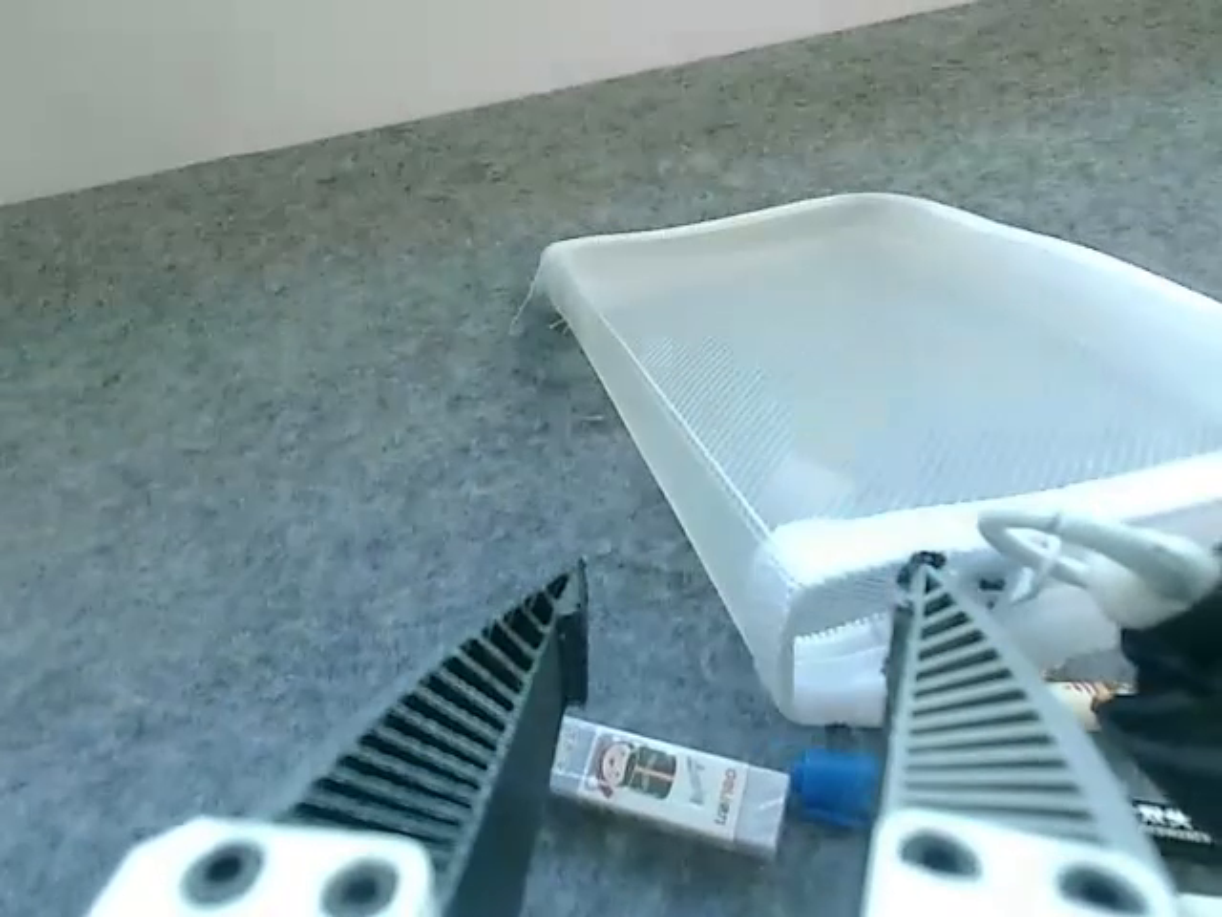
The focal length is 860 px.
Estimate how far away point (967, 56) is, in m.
0.406
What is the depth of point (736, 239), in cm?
31.9
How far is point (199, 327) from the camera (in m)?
0.334
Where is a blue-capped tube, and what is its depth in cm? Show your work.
Position in the image: (835, 788)
Endpoints: (830, 821), (837, 751)
Span in pixels = √((837 − 830)² + (821 − 751)²) = 70 px
Actual span ≈ 1.5 cm
Depth = focal length × actual span / span in pixels = 860 × 1.5 / 70 = 18.4 cm
